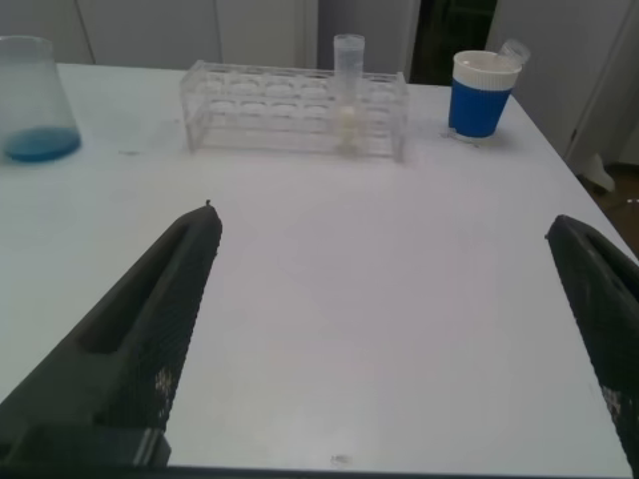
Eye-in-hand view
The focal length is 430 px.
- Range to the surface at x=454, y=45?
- 2478 millimetres
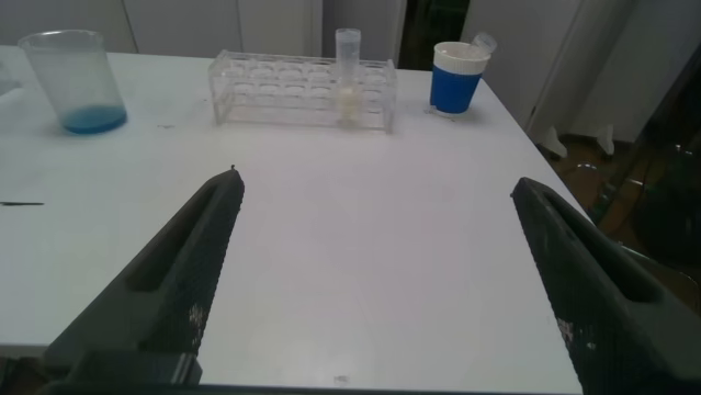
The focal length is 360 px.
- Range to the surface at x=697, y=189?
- 1281 millimetres
